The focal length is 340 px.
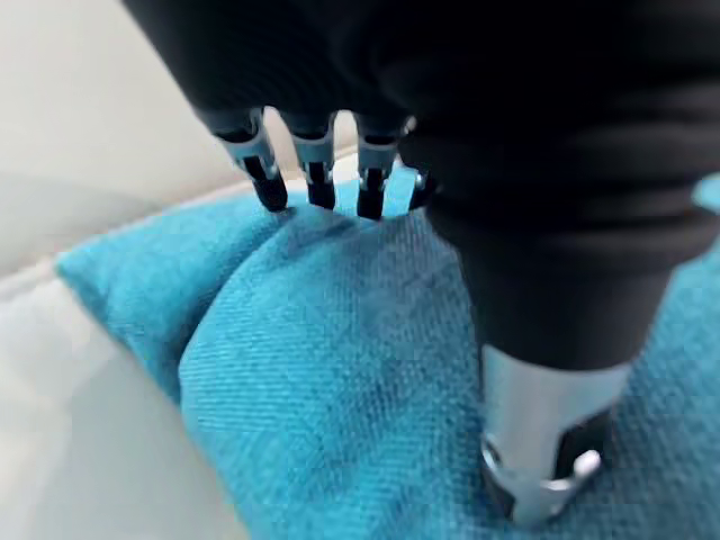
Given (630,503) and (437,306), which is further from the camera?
(437,306)

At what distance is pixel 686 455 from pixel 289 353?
0.101 meters

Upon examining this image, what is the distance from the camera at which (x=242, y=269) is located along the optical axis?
0.140 metres

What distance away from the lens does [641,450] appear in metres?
0.073

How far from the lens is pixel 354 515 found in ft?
0.258

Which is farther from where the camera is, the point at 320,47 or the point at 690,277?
the point at 690,277

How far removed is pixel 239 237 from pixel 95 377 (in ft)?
0.255

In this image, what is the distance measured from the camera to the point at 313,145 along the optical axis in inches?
5.36

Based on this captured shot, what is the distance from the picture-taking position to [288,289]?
125 millimetres

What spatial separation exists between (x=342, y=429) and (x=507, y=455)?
0.138ft

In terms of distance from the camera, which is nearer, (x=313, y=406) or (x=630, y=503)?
(x=630, y=503)

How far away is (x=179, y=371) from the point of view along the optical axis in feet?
0.429

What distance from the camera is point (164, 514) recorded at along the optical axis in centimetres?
13.4

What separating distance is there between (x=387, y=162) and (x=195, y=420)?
0.391 feet

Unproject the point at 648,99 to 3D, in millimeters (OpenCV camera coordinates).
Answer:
(33, -21, 40)

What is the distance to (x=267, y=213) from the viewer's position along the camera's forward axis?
157 millimetres

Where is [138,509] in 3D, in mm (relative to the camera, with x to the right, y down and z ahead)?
(-87, 87, 129)

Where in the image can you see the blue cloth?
[371, 372]
